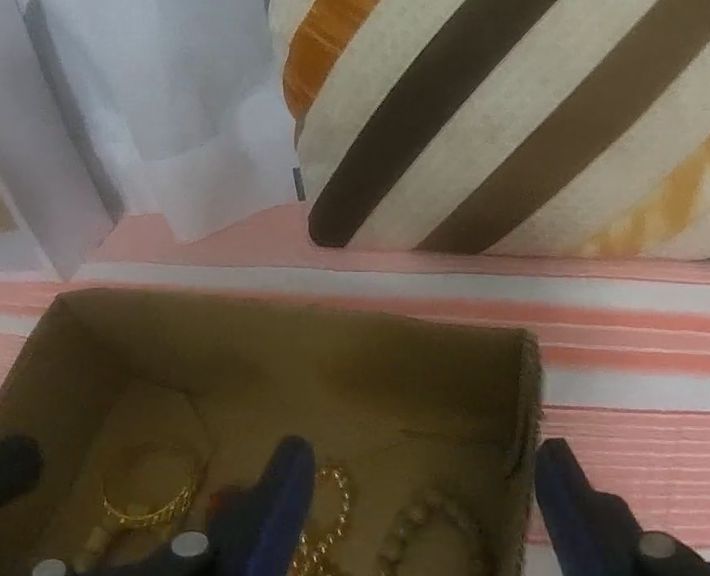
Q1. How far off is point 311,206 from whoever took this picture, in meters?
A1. 0.412

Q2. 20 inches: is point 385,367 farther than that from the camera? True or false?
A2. False.

